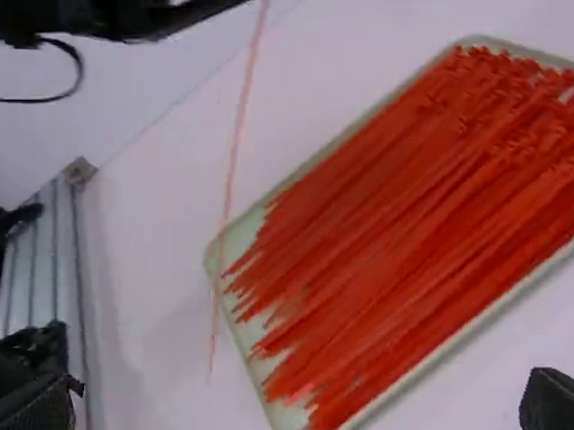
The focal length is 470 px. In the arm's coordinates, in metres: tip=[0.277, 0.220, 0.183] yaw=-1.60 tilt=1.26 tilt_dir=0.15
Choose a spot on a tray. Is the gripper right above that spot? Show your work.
Tray: pixel (287, 420)
Spot straight below the gripper: below the picture
Gap right in the picture: about -0.132 m
Gap up in the picture: about 0.092 m
Picture right, in the arm's axes = (cos(yaw), sin(yaw)) = (cos(-1.60), sin(-1.60)) = (-0.029, -1.000)
Picture up, in the arm's axes = (-sin(yaw), cos(yaw)) = (1.000, -0.029)
Move = gap right * picture right + gap up * picture up = -0.132 * (-0.029, -1.000) + 0.092 * (1.000, -0.029) = (0.096, 0.129) m
Target = tip + move = (0.277, 0.220) + (0.096, 0.129) = (0.373, 0.349) m
Distance to move = sqrt(0.096^2 + 0.129^2) = 0.161 m
Lined up (within 0.02 m)? 0.161 >= 0.02, so no
